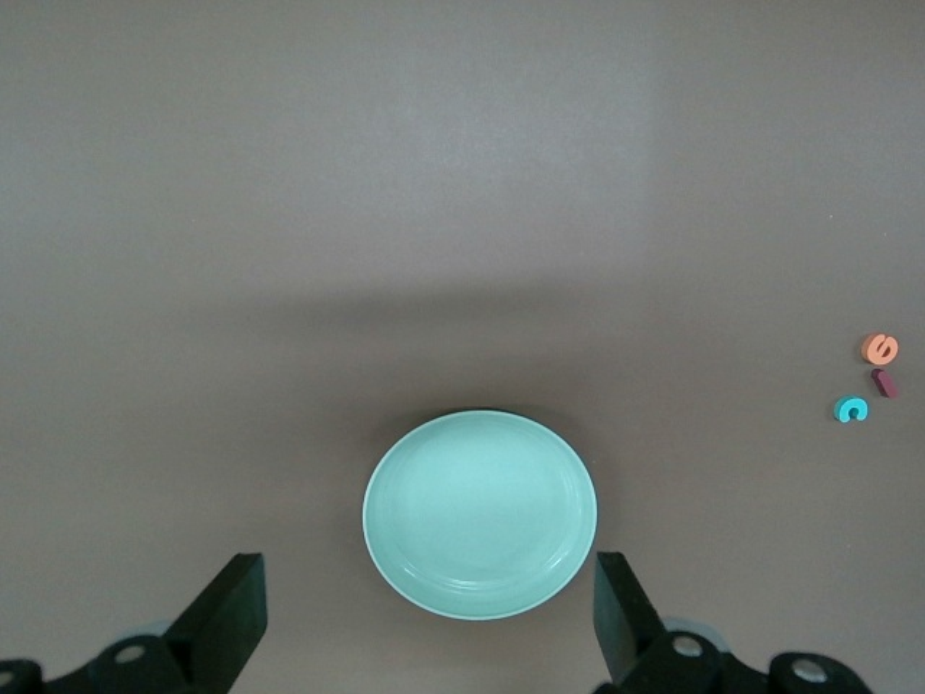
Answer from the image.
1. Determine the physical width of the green plate seen at x=480, y=506.
approx. 7.7 in
2. How far away does the green plate seen at x=480, y=506 sit from the point where this was shot?
approx. 19.3 in
